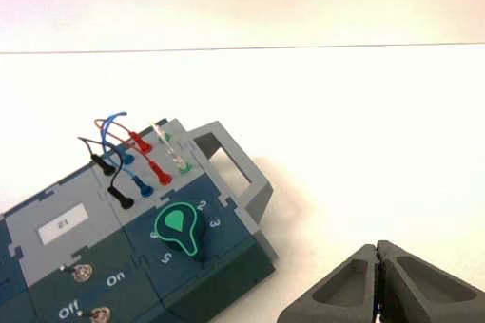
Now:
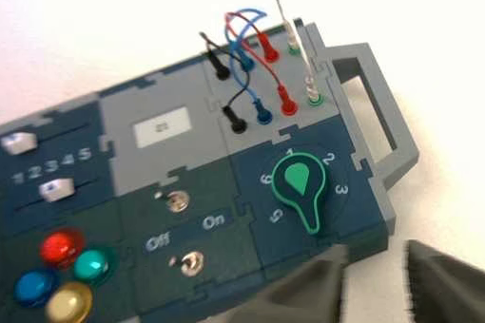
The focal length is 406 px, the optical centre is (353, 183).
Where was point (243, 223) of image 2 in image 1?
[141, 272]
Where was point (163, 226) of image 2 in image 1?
[71, 296]
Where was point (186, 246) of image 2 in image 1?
[94, 305]
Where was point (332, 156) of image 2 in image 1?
[204, 202]
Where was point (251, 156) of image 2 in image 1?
[140, 221]
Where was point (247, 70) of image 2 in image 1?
[128, 163]
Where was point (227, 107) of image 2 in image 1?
[112, 188]
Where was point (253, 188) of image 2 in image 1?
[145, 244]
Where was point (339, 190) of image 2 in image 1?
[213, 224]
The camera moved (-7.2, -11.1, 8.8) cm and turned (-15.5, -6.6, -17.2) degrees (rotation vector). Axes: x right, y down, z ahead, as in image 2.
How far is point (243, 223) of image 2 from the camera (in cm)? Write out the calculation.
Match in image 1: (141, 272)
Lens distortion: small
Without the rotation = (141, 272) rotated by (15.5, 6.6, 17.2) degrees = (198, 104)
Disparity in y = 104 − 223 = -119 px
Pixels from centre = 104 − 183 = -79 px
Depth = (focal length × move down − pixels from centre × move ahead) ÷ disparity = (406 × (-11.1) − (-79) × 8.8) ÷ (-119) = (-4506.6 − (-695.2)) ÷ (-119) = -3811.4 ÷ (-119) = 32.0 cm
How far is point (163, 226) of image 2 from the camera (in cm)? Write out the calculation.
Match in image 1: (71, 296)
Lens distortion: small
Without the rotation = (71, 296) rotated by (15.5, 6.6, 17.2) degrees = (134, 107)
Disparity in y = 107 − 226 = -119 px
Pixels from centre = 107 − 183 = -76 px
Depth = (focal length × move down − pixels from centre × move ahead) ÷ disparity = (406 × (-11.1) − (-76) × 8.8) ÷ (-119) = (-4506.6 − (-668.8)) ÷ (-119) = -3837.8 ÷ (-119) = 32.3 cm
